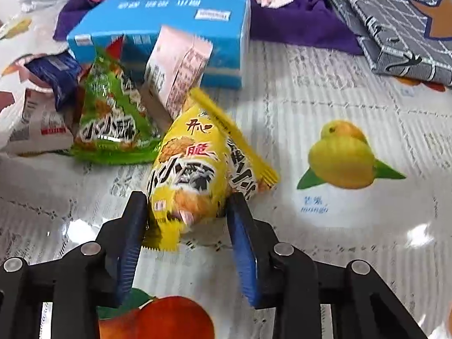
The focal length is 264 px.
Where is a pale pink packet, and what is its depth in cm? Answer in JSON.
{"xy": [178, 68], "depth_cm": 16.9}
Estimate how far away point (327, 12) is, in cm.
22.1
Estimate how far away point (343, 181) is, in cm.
14.7
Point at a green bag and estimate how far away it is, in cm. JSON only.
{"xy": [109, 115], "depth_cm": 17.0}
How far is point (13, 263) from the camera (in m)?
0.064
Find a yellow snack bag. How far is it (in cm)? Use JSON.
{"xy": [204, 171], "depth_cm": 10.5}
